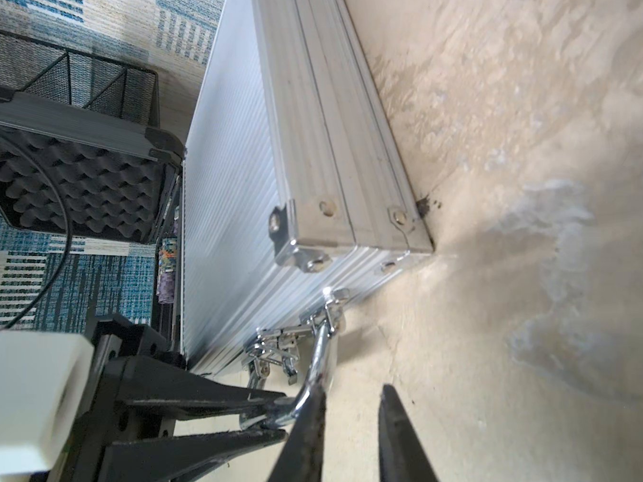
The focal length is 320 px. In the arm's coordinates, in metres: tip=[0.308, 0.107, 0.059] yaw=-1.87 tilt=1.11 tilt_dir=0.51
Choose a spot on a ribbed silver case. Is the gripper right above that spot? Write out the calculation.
Ribbed silver case: pixel (236, 185)
Going straight down, the gripper lands at: (458, 379)
Offset right in the picture ≈ -0.100 m
Offset up in the picture ≈ 0.086 m
Picture right, in the arm's axes = (cos(yaw), sin(yaw)) = (cos(-1.87), sin(-1.87)) = (-0.295, -0.956)
Picture up, in the arm's axes = (-sin(yaw), cos(yaw)) = (0.956, -0.295)
Move = offset right · picture right + offset up · picture up = -0.100 · (-0.295, -0.956) + 0.086 · (0.956, -0.295) = (0.112, 0.070) m
Goal = tip + move = (0.308, 0.107) + (0.112, 0.070) = (0.420, 0.177) m
Length of the move = √(0.112² + 0.070²) = 0.132 m
Lined up (within 0.02 m)? 0.132 ≥ 0.02, so no
